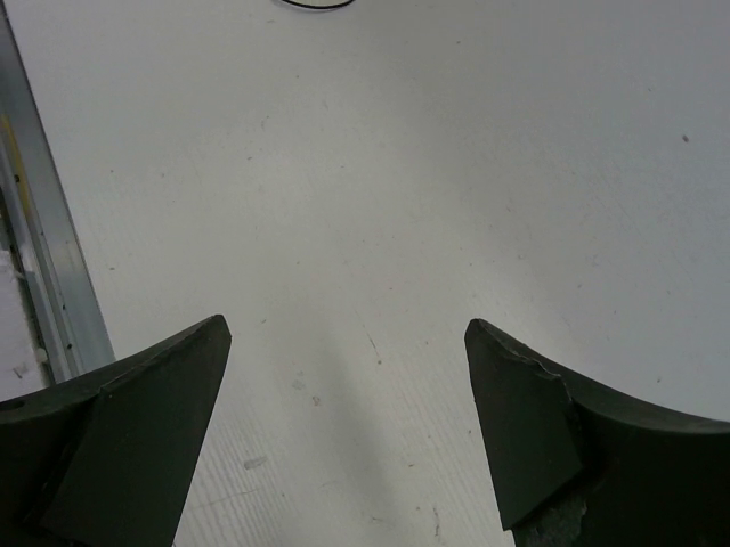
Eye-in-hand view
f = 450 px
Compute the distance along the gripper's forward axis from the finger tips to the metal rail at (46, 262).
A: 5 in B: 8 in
A

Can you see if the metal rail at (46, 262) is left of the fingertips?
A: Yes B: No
A

